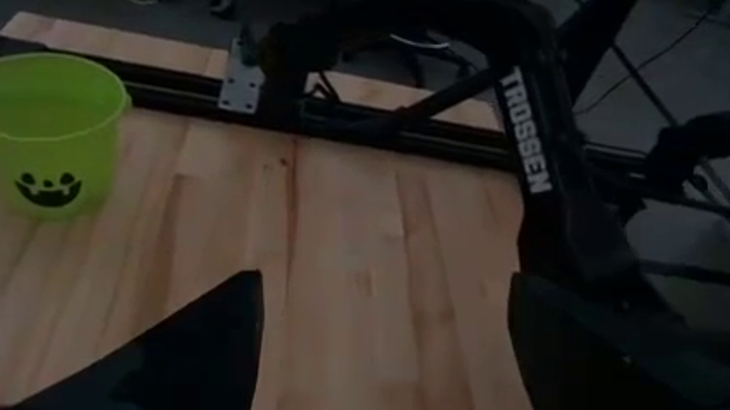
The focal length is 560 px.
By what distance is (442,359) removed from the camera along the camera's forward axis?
56.7cm

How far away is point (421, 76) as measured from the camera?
265.1 centimetres

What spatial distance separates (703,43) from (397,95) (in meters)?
4.22

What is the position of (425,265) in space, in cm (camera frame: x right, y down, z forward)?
(7.0, 7.1, 65.9)

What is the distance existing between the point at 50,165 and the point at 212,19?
242.0 centimetres

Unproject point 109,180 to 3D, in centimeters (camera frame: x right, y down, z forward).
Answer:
(-27.3, -2.6, 58.1)

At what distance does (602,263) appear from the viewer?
37.9 centimetres

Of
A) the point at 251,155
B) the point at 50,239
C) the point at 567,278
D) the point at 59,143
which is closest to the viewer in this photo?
the point at 567,278

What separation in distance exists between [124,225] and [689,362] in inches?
23.22

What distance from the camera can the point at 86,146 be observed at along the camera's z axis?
51.1cm

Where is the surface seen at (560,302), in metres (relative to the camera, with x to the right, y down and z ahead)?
(0.032, 0.016, 0.092)

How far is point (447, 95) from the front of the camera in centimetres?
77.7

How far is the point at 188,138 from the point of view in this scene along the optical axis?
0.71 m

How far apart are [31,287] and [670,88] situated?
370.9cm

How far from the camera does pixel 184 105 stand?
741 millimetres

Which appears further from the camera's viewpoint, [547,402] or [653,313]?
[653,313]

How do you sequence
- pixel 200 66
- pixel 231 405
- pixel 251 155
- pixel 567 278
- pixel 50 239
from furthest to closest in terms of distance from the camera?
1. pixel 200 66
2. pixel 251 155
3. pixel 50 239
4. pixel 567 278
5. pixel 231 405

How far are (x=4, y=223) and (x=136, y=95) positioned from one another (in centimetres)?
25.9

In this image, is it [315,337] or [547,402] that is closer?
[547,402]

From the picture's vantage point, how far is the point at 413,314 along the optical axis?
60.0 centimetres

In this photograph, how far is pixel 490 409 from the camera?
0.54 m

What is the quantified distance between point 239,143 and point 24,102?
0.835 ft

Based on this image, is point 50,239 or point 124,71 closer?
point 50,239
